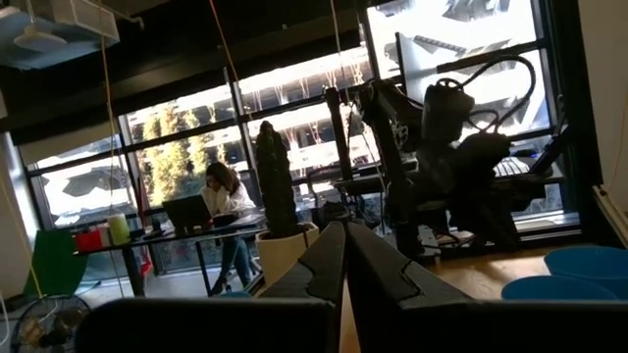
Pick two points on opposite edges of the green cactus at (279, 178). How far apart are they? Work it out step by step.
Actual span ≈ 6.4 cm
Edges: (259, 181), (291, 177)
Span in pixels = sqrt((291 - 259)^2 + (181 - 177)^2) = 32 px
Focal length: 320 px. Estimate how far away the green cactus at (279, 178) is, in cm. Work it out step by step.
Distance = focal length * actual span / span in pixels = 320 * 6.4 / 32 = 64.0 cm
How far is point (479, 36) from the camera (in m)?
2.900
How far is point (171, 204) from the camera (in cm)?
240.5
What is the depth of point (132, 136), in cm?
356.5
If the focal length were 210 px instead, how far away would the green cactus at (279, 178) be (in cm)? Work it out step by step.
Distance = focal length * actual span / span in pixels = 210 * 6.4 / 32 = 42.0 cm
